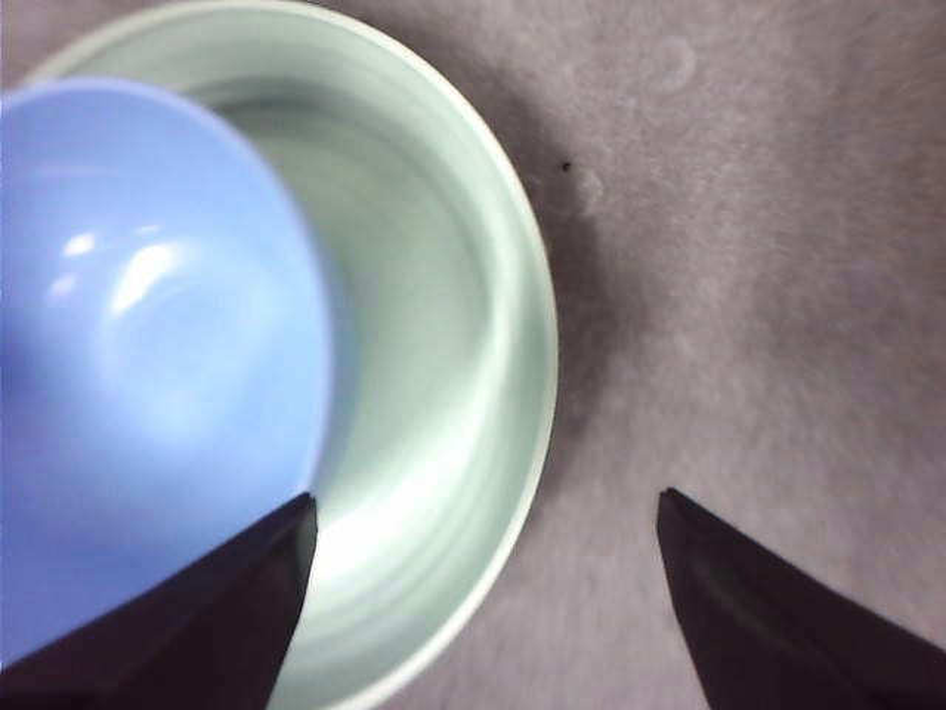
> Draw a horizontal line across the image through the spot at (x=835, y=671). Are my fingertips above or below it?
Above.
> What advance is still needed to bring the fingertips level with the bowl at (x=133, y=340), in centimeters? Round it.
Approx. 10 centimeters.
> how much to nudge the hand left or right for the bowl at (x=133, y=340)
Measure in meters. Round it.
0.11 meters left.
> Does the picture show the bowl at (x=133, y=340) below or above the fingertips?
Above.
